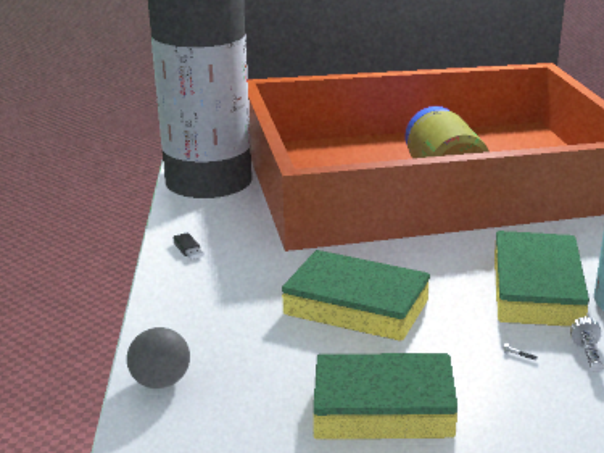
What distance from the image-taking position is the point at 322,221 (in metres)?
0.822

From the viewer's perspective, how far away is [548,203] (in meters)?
0.862

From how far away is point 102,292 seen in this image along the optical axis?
2177mm

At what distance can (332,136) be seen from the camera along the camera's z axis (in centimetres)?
105.7

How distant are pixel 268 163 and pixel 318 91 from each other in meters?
0.185

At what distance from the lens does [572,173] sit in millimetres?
851

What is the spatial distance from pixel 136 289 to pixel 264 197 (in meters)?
0.197

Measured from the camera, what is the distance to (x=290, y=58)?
1.358 meters

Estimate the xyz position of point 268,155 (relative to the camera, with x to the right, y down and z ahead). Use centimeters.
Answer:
(-3.1, -6.7, 87.1)

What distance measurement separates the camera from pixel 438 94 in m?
1.058

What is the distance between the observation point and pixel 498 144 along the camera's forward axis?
1.039 m

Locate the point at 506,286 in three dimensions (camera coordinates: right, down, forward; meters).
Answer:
(0.165, 0.048, 0.715)

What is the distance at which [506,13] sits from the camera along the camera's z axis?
133.3cm

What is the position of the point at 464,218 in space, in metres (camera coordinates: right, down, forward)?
(0.155, -0.008, 0.850)
